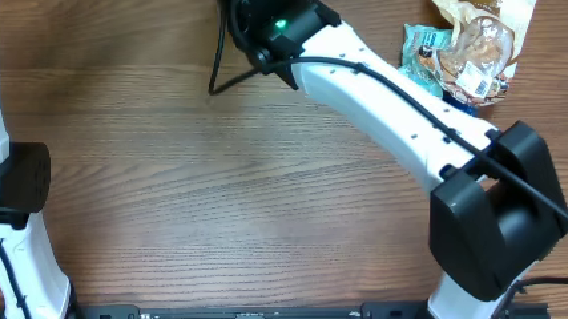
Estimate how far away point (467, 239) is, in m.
0.428
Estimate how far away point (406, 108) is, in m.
0.485
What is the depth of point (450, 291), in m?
0.593
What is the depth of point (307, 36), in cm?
55.8
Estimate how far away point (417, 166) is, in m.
0.472
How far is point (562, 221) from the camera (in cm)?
46.5
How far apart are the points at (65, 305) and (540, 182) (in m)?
0.503
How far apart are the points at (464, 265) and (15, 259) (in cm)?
39.8
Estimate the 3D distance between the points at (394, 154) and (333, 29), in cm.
12.5
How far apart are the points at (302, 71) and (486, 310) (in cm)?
27.5
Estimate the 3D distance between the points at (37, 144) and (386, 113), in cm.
29.5
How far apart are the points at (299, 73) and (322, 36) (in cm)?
4.0
